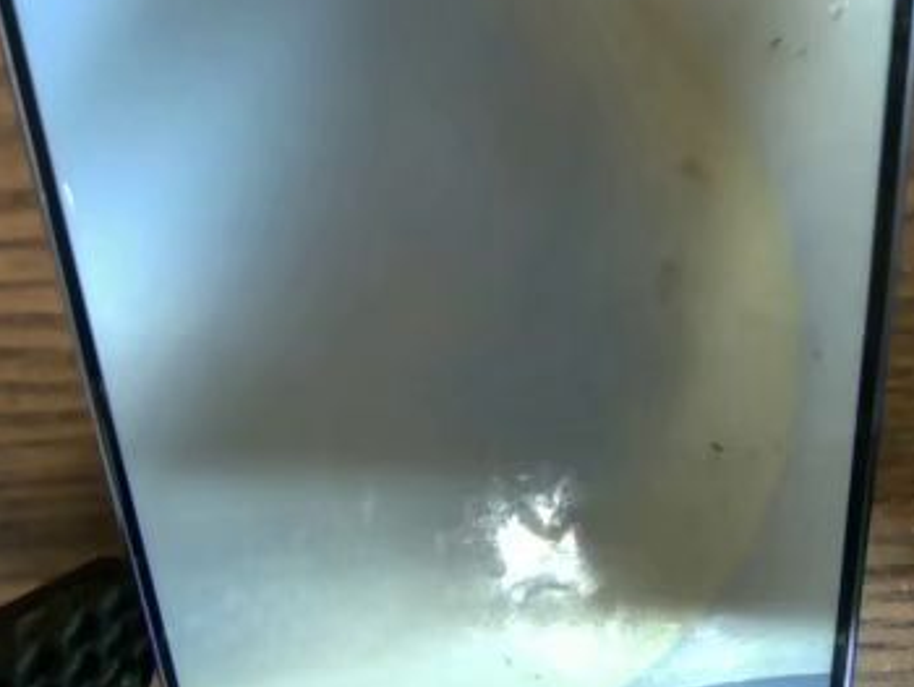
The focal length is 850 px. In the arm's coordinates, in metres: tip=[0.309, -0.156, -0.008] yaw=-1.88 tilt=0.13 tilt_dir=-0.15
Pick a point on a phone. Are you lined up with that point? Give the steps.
Phone: pixel (466, 82)
Spot straight below the gripper: (550, 605)
Gap right in the picture ≈ -0.008 m
Gap up in the picture ≈ 0.057 m
Picture right, in the arm's axes = (cos(yaw), sin(yaw)) = (cos(-1.88), sin(-1.88)) = (-0.304, -0.953)
Picture up, in the arm's axes = (-sin(yaw), cos(yaw)) = (0.953, -0.304)
Move = gap right × picture right + gap up × picture up = -0.008 × (-0.304, -0.953) + 0.057 × (0.953, -0.304) = (0.057, -0.010) m
New position = tip + move = (0.309, -0.156) + (0.057, -0.010) = (0.366, -0.166) m
Length of the move = √(0.057² + (-0.010)²) = 0.058 m
Lined up (within 0.02 m)? 0.058 ≥ 0.02, so no
